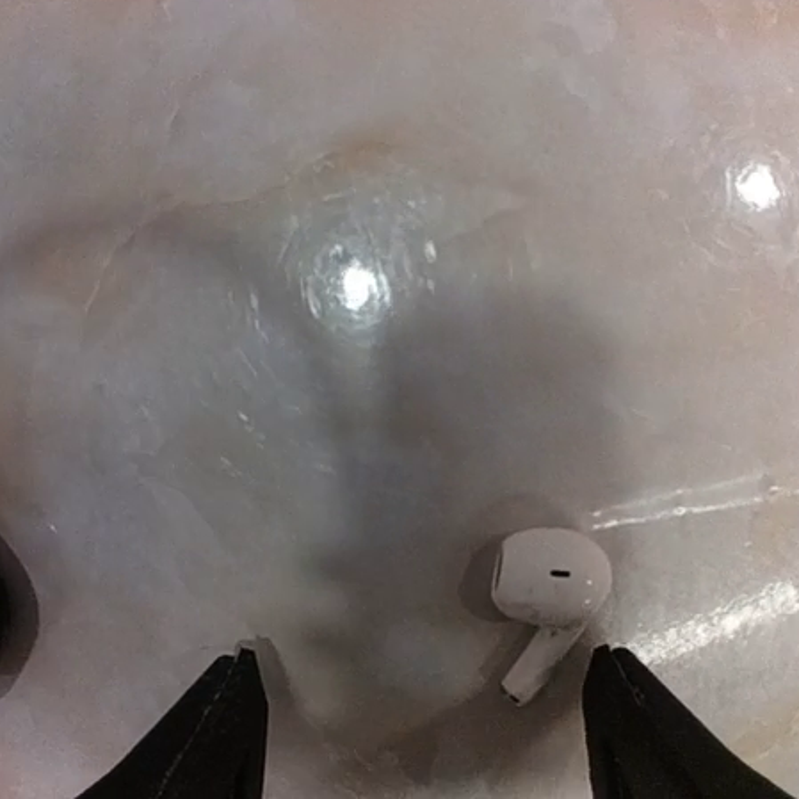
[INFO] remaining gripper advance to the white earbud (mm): 7
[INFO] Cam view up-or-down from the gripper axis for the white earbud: up
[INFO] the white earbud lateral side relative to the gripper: right
